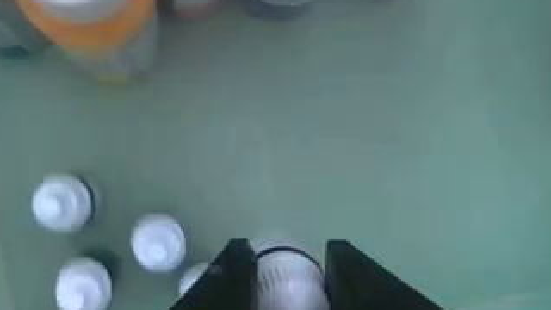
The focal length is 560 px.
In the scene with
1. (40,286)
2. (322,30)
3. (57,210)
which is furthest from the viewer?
(322,30)

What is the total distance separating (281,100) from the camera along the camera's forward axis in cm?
22.4

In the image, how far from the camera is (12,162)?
0.672 ft

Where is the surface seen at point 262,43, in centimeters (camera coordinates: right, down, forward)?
(-0.6, -4.3, 22.4)

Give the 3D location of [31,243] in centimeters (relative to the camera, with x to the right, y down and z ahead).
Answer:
(-9.3, 3.4, 20.5)

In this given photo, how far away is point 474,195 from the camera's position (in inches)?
9.34

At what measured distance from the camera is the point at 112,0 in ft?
0.416

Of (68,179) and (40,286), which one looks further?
(40,286)

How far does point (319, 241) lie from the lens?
225 millimetres

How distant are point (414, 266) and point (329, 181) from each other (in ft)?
0.164

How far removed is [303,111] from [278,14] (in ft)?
0.126

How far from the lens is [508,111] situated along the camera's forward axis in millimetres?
241

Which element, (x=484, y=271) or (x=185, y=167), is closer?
(x=185, y=167)

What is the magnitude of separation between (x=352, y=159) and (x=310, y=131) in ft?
0.066

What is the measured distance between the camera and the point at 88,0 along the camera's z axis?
12.1cm

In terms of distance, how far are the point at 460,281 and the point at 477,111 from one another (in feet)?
0.233

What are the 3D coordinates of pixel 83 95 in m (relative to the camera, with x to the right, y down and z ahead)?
(-0.073, -0.023, 0.210)

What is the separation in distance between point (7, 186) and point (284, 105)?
111 mm

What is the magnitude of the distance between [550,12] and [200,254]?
176mm

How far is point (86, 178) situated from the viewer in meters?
0.209

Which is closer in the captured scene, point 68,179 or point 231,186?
point 68,179

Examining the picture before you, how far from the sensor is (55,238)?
0.207m

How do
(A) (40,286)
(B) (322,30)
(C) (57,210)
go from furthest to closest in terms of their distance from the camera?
(B) (322,30), (A) (40,286), (C) (57,210)
